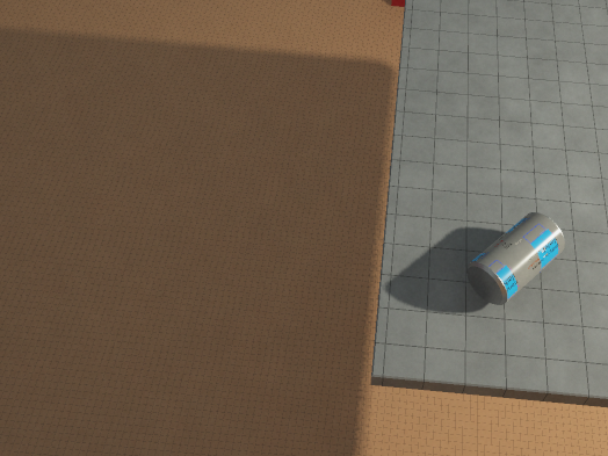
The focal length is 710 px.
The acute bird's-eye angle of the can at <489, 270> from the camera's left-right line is 40 deg.
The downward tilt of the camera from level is 55 deg.
